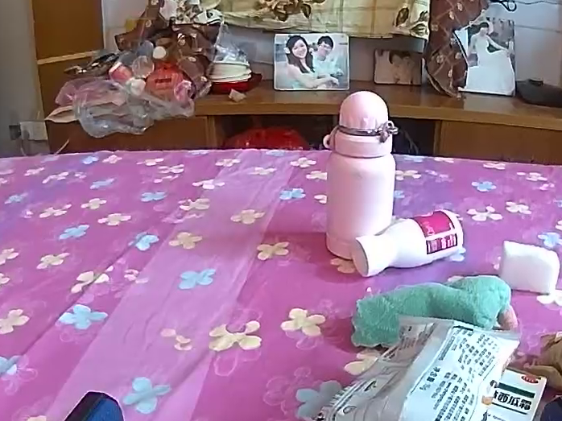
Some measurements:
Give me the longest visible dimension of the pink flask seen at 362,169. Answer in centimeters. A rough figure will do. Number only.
14
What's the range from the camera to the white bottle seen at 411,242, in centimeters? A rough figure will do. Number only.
48
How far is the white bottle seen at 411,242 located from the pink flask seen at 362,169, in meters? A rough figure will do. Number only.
0.09
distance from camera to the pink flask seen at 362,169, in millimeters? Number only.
469
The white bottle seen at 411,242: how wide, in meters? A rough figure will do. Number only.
0.05
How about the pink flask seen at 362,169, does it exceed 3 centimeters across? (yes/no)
Yes.
